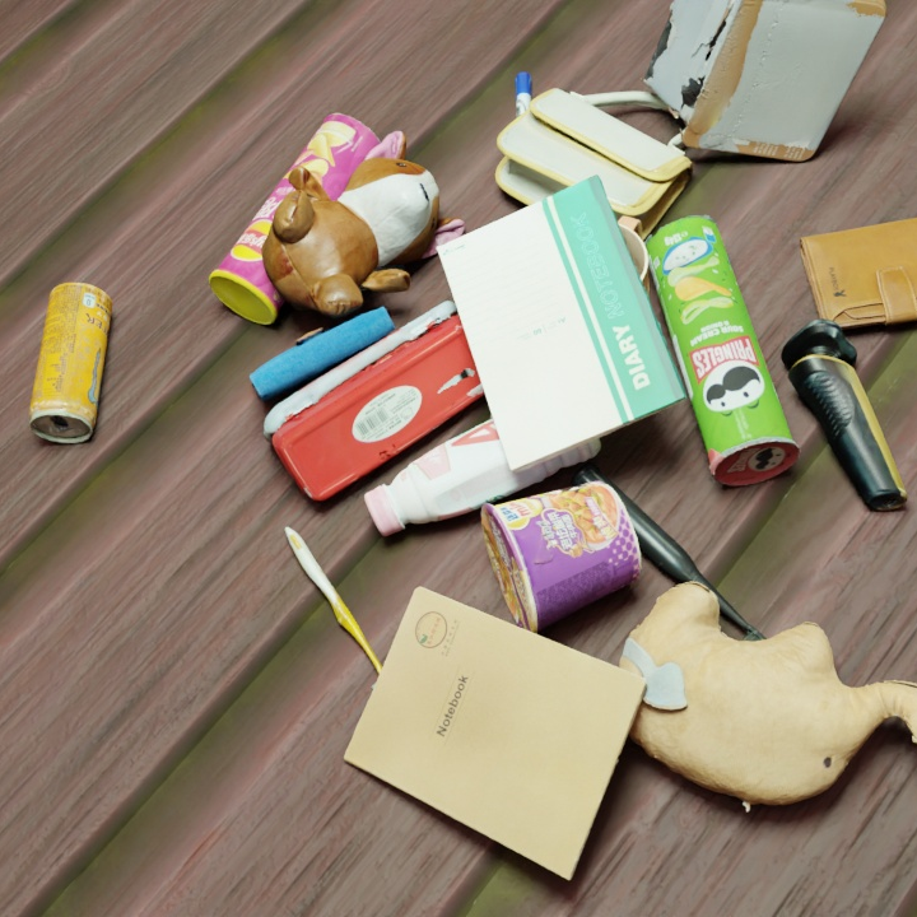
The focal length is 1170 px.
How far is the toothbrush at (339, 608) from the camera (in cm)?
95.7
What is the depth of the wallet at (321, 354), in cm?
103.4
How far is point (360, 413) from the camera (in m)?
0.979
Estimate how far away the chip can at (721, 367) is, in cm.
98.8
